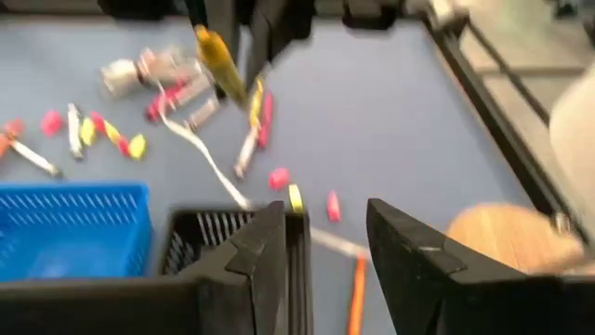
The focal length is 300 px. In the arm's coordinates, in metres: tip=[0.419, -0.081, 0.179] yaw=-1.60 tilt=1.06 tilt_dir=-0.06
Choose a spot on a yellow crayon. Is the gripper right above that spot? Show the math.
Yellow crayon: at (218, 60)
Going straight down, the gripper lands at: (300, 317)
Offset right in the image ≈ -0.036 m
Offset up in the image ≈ 0.026 m
Image right, in the arm's axes = (cos(yaw), sin(yaw)) = (cos(-1.60), sin(-1.60)) = (-0.029, -1.000)
Image up, in the arm's axes = (-sin(yaw), cos(yaw)) = (1.000, -0.029)
Move = offset right * image right + offset up * image up = -0.036 * (-0.029, -1.000) + 0.026 * (1.000, -0.029) = (0.027, 0.035) m
Goal = tip + move = (0.419, -0.081) + (0.027, 0.035) = (0.446, -0.046) m
Length of the move = sqrt(0.027^2 + 0.035^2) = 0.044 m
Lined up (within 0.02 m)? 0.044 >= 0.02, so no
